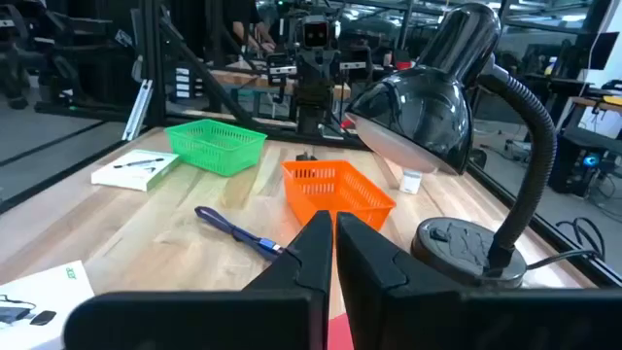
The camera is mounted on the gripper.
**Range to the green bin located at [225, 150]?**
50.6 centimetres.

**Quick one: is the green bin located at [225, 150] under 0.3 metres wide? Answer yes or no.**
Yes.

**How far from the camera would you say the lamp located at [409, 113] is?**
27.8 centimetres.

